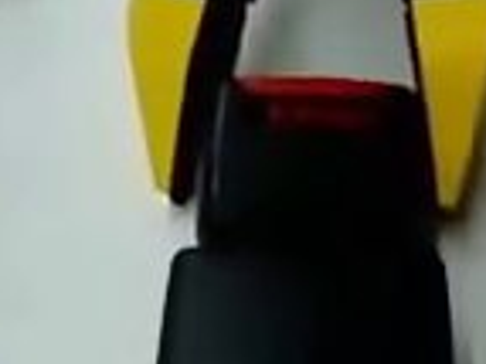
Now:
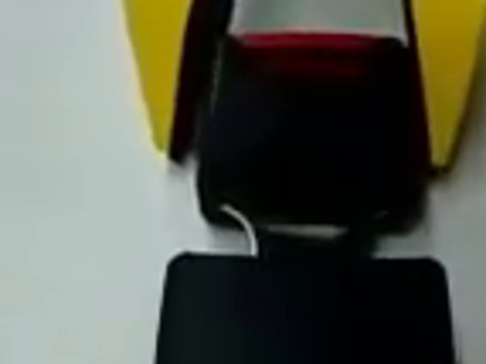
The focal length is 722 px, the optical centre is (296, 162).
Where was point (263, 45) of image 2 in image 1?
moved
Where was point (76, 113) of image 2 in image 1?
out of view
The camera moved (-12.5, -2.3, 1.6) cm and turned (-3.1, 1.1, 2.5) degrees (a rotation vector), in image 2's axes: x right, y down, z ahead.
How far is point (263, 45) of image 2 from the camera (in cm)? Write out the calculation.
Match in image 1: it moved, so can't triangulate
Estimated depth ~ 16.2 cm
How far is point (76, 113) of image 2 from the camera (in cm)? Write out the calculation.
Match in image 1: out of view, so can't triangulate
Estimated depth ~ 19.1 cm
